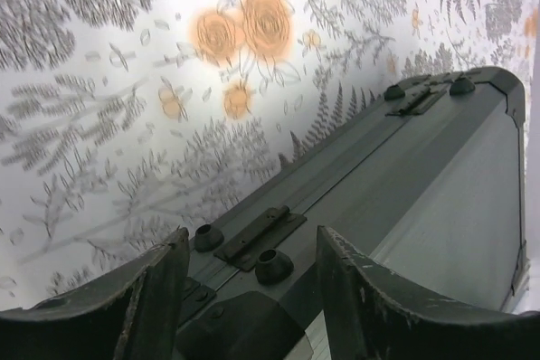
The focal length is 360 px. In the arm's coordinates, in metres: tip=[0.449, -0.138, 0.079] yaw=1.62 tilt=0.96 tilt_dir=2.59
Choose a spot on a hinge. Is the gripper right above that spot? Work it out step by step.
Hinge: pixel (260, 233)
Spot straight below the gripper: (203, 221)
Gap right in the picture ≈ 0.012 m
Gap up in the picture ≈ -0.003 m
Picture right, in the arm's axes = (cos(yaw), sin(yaw)) = (cos(1.62), sin(1.62)) = (-0.049, 0.999)
Picture up, in the arm's axes = (-sin(yaw), cos(yaw)) = (-0.999, -0.049)
Move = gap right × picture right + gap up × picture up = 0.012 × (-0.049, 0.999) + (-0.003) × (-0.999, -0.049) = (0.002, 0.012) m
Goal = tip + move = (0.449, -0.138) + (0.002, 0.012) = (0.451, -0.126) m
Distance to move = √(0.002² + 0.012²) = 0.012 m
Lined up (within 0.02 m)? 0.012 < 0.02, so yes
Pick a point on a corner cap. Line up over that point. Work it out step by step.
Corner cap: pixel (242, 342)
Spot straight below the gripper: (203, 221)
Gap right in the picture ≈ -0.025 m, ignoring height (the point only appears right of the landing spot because of the viewpoint)
Gap up in the picture ≈ -0.026 m
Picture right, in the arm's axes = (cos(yaw), sin(yaw)) = (cos(1.62), sin(1.62)) = (-0.049, 0.999)
Picture up, in the arm's axes = (-sin(yaw), cos(yaw)) = (-0.999, -0.049)
Move = gap right × picture right + gap up × picture up = -0.025 × (-0.049, 0.999) + (-0.026) × (-0.999, -0.049) = (0.027, -0.024) m
Goal = tip + move = (0.449, -0.138) + (0.027, -0.024) = (0.476, -0.162) m
Distance to move = √(0.027² + (-0.024)²) = 0.036 m
Lined up already (within 0.02 m)? 0.036 ≥ 0.02, so no
